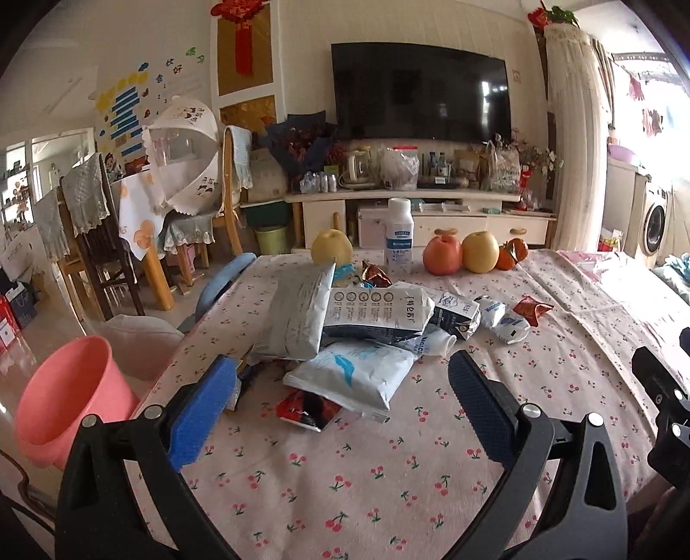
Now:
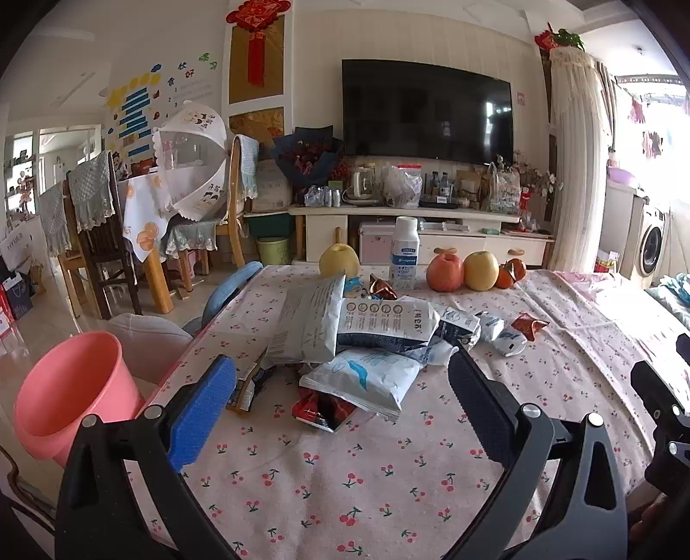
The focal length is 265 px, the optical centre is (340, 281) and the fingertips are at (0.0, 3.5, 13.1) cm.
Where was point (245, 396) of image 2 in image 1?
[232, 395]
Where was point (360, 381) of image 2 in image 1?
[345, 379]
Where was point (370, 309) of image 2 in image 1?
[359, 299]
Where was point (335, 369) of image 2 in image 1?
[319, 365]
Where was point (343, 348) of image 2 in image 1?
[331, 340]
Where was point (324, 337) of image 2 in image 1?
[308, 332]
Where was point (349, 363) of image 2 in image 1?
[335, 358]
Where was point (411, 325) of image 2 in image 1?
[403, 314]
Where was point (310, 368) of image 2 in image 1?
[296, 364]
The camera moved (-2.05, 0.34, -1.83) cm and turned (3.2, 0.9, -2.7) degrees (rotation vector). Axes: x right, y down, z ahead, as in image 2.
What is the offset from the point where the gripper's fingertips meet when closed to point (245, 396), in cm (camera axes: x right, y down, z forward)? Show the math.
In image 1: (232, 395)
Lens distortion: too large to triangulate
Depth ≈ 23.9 cm
Right of the camera ≈ -9.7 cm
Down from the camera ≈ 11.7 cm
From the fingertips = (right, down, depth) - fingertips = (-9.7, 11.7, 23.9) - (0.0, 3.5, 13.1) = (-9.7, 8.2, 10.8) cm
Between the fingers? no
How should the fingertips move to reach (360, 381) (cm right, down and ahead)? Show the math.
In image 1: (345, 379)
Lens distortion: small
Corrected for the turn = (345, 379) rotated by (-3.2, -0.9, 2.7) degrees = (336, 396)
Disparity in x = 336 - 360 = -24 px
Pixels from centre = 336 - 340 = -4 px
Depth = (focal length × move right - pixels from centre × move ahead) / disparity = (265 × (-2.05) - (-4) × (-1.83)) / (-24) = (-543.25 - 7.32) / (-24) = -550.57 / (-24) = 22.9 cm
Right of the camera ≈ 1.8 cm
Down from the camera ≈ 9.2 cm
From the fingertips = (right, down, depth) - fingertips = (1.8, 9.2, 22.9) - (0.0, 3.5, 13.1) = (1.8, 5.7, 9.8) cm
Between the fingers? no
